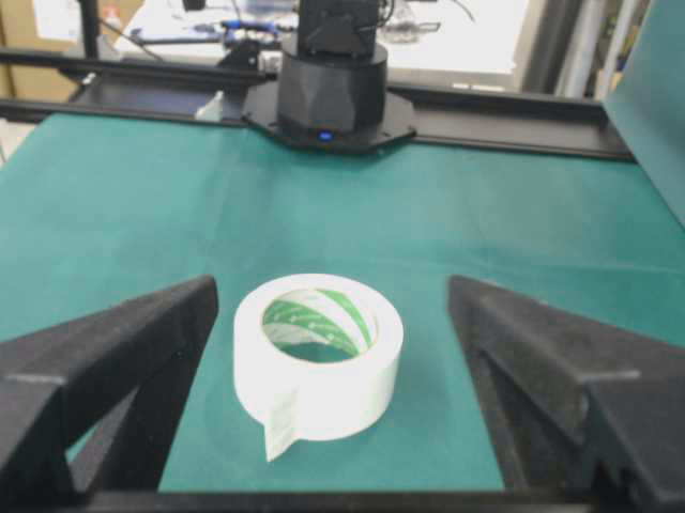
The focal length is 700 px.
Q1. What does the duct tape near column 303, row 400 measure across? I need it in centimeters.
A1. 11.0 centimeters.

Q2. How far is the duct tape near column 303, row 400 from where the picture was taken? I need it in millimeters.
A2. 403 millimeters.

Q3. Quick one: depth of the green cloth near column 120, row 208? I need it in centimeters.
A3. 63.0 centimeters.

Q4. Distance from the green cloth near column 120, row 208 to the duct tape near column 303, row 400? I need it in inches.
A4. 12.4 inches.

